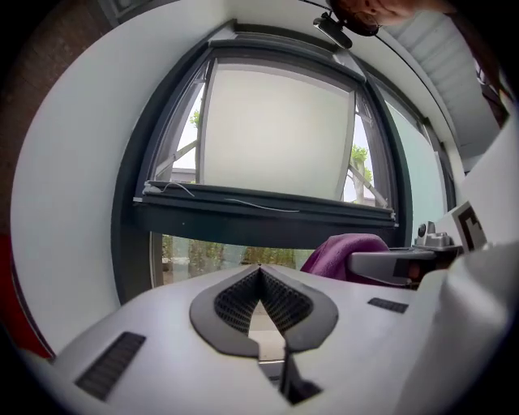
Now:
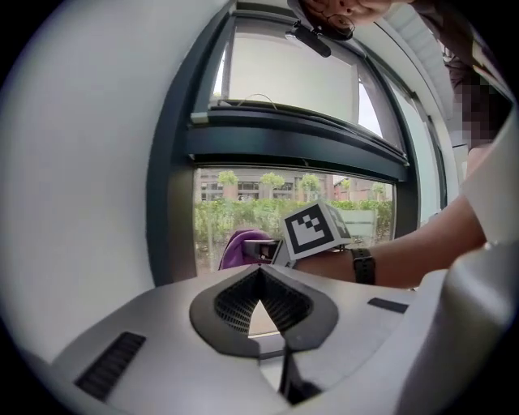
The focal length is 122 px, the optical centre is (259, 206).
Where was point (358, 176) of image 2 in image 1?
hidden
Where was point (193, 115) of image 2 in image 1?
[133, 198]
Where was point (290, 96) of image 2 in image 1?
[268, 137]
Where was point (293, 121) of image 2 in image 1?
[207, 210]
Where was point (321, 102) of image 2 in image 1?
[305, 142]
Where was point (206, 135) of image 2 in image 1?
[147, 215]
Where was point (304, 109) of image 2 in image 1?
[229, 190]
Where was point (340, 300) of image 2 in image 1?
on the gripper
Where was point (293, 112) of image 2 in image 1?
[215, 195]
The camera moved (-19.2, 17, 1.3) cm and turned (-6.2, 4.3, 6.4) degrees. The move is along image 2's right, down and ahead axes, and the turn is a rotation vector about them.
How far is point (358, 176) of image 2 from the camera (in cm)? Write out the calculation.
Same point in image 1: hidden, so can't triangulate
Depth by eye ~ 36.1 cm
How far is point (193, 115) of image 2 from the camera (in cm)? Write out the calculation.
Same point in image 1: (133, 198)
Lens distortion: too large to triangulate
Depth by eye ~ 18.4 cm
